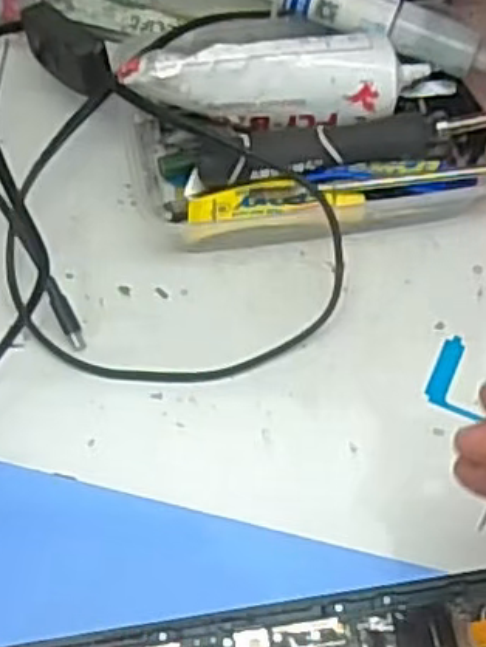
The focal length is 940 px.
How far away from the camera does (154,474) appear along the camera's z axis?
15.03 inches

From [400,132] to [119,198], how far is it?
0.129 m

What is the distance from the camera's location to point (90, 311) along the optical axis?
0.416 m

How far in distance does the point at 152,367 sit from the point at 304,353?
0.218 feet

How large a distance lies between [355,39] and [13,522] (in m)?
0.249

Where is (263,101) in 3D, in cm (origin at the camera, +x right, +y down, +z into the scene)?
(0.9, -9.4, 42.1)

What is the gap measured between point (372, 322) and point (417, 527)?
9.6 cm

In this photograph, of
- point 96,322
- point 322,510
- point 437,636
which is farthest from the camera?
point 96,322

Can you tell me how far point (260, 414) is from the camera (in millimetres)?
398

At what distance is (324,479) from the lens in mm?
383

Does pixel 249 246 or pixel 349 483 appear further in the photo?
pixel 249 246

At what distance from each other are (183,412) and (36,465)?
0.213 feet

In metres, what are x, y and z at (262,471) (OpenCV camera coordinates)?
(0.008, 0.061, 0.384)

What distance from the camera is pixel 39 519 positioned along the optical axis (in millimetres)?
365

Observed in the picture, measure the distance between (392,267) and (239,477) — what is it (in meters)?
0.126

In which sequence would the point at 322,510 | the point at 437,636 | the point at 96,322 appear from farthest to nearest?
the point at 96,322 > the point at 322,510 > the point at 437,636

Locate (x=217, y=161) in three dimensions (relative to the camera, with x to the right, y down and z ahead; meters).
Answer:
(-0.011, -0.069, 0.422)

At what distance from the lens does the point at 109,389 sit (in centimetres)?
40.0

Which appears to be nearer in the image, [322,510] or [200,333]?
[322,510]

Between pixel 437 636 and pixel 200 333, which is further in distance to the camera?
pixel 200 333

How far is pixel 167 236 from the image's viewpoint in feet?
1.441

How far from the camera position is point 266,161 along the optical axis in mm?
408

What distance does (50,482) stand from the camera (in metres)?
0.375
